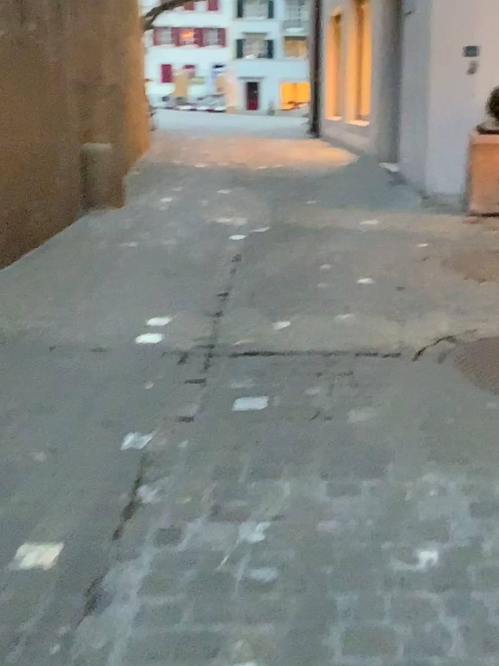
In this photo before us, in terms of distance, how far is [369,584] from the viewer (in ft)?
7.04

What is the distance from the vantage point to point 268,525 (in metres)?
2.42

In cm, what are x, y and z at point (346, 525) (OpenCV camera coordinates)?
(24, 46, 240)

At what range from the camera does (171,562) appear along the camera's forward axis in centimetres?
229

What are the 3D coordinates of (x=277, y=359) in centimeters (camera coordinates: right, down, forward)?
(10, 9, 354)

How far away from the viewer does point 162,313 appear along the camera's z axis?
4113mm

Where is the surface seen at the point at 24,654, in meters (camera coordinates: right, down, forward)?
(-0.43, 0.62, 1.99)

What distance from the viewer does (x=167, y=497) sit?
2584mm

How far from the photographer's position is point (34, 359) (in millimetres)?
3505

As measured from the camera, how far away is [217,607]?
6.91 ft

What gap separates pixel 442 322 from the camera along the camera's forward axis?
12.8 feet

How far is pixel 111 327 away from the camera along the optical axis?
12.8 feet
